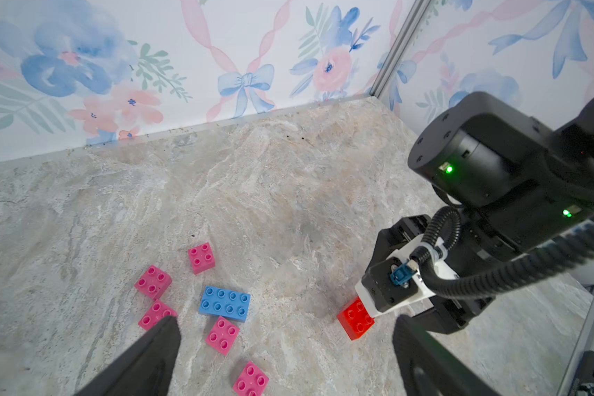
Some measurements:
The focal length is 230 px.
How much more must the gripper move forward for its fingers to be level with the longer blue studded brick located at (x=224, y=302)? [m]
I'd say 0.157 metres.
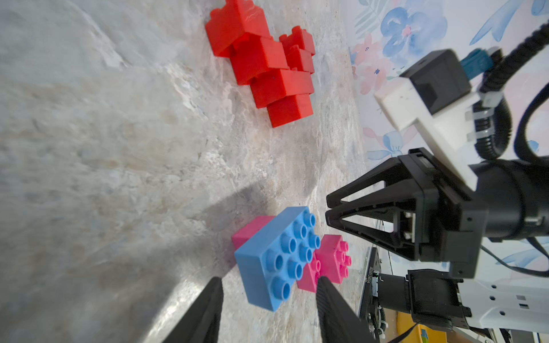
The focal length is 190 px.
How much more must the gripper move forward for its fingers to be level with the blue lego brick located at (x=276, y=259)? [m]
I'd say 0.008 metres.
